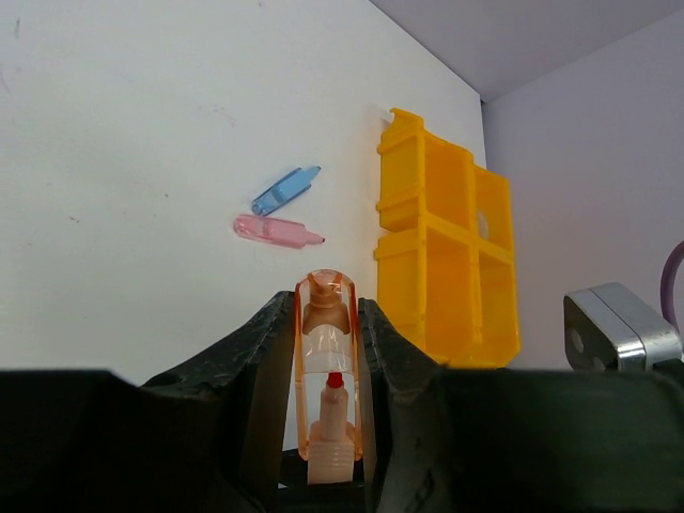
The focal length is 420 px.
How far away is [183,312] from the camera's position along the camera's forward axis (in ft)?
1.19

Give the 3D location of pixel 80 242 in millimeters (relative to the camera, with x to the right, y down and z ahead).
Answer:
(-201, -14, 319)

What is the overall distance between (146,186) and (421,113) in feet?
1.59

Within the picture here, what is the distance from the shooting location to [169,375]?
7.9 cm

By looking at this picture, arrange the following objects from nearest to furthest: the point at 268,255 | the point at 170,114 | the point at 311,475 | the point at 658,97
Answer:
the point at 311,475 < the point at 170,114 < the point at 268,255 < the point at 658,97

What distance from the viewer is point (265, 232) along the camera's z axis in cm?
42.7

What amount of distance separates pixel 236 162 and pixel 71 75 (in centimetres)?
15.4

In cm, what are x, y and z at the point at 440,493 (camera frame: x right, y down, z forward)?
(0.9, 2.1, 3.7)

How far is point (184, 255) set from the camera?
37.4 centimetres

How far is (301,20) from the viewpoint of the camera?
1.761 ft

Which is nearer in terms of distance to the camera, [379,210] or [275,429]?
[275,429]

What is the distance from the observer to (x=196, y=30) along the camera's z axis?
42.5cm

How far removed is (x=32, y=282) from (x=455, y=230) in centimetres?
45.1

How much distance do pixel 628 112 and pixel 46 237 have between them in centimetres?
83.4

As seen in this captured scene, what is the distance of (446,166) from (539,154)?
0.28m

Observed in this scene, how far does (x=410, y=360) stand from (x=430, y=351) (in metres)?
0.51

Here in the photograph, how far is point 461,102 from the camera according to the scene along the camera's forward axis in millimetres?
806

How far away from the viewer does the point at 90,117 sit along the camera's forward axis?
13.39 inches

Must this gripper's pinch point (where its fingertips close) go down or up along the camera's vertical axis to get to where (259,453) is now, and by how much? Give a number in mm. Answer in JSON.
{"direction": "down", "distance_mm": 23}

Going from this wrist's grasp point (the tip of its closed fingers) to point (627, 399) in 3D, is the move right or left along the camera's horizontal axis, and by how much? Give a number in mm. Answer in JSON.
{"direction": "right", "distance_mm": 28}

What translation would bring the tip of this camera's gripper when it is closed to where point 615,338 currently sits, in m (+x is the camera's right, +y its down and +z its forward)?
(0.105, 0.012, 0.002)

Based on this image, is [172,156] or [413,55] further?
[413,55]

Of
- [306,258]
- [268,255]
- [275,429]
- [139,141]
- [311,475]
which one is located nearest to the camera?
[275,429]

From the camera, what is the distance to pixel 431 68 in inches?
29.40

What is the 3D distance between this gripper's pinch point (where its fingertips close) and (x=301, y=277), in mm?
314

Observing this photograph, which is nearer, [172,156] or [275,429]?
[275,429]

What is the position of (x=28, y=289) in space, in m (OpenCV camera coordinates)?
(-0.220, 0.020, 0.292)
